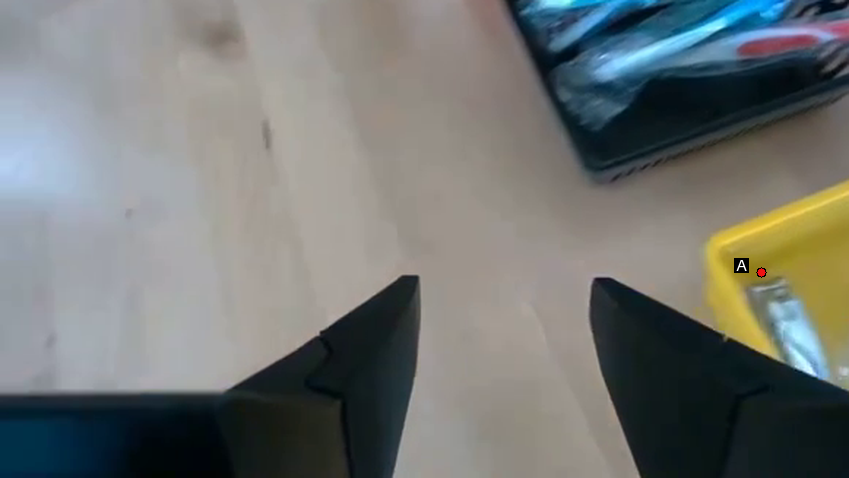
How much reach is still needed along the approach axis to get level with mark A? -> 0.09 meters.
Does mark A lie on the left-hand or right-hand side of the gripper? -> Right.
